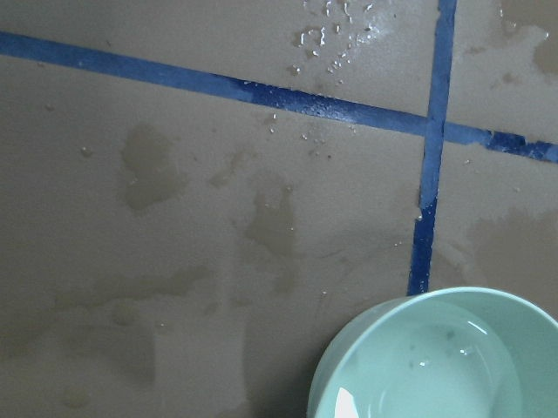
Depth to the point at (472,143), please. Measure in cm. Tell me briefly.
The distance from the camera to the point at (472,143) is 20cm.
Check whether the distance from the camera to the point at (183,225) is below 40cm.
yes
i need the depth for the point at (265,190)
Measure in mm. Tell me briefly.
Along the camera's viewing axis, the point at (265,190) is 185mm out.
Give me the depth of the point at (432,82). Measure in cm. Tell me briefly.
The estimated depth of the point at (432,82) from the camera is 20cm.
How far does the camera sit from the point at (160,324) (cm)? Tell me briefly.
From where the picture was taken, the point at (160,324) is about 17cm away.
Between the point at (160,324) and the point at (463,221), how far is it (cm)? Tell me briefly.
Taking depth into account, the point at (463,221) and the point at (160,324) are 15cm apart.
